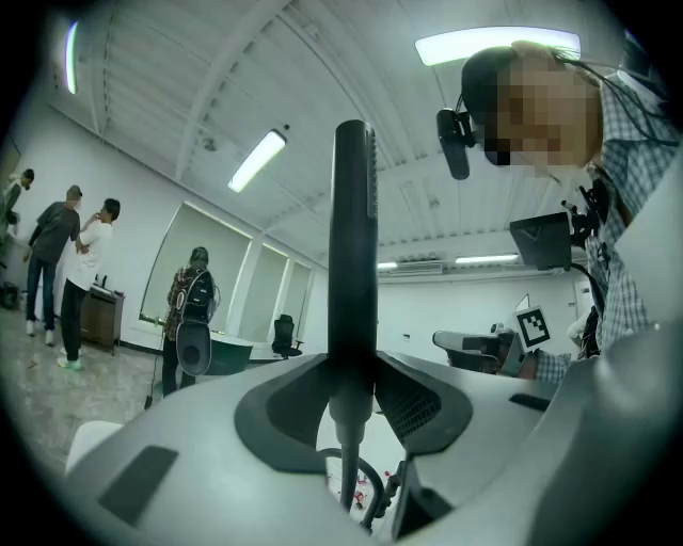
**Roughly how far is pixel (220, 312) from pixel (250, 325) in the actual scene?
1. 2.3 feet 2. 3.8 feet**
1

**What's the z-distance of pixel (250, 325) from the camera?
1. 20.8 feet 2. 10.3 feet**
2

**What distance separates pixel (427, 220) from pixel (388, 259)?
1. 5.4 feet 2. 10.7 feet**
1

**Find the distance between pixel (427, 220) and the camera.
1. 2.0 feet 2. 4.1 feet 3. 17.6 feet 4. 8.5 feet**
4

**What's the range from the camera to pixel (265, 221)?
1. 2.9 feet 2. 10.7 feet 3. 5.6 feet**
2

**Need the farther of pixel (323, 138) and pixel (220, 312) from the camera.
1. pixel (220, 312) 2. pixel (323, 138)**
1

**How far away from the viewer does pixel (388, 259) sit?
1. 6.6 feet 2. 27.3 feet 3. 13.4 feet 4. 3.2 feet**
3

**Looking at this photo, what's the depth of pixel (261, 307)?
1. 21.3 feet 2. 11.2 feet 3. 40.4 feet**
2

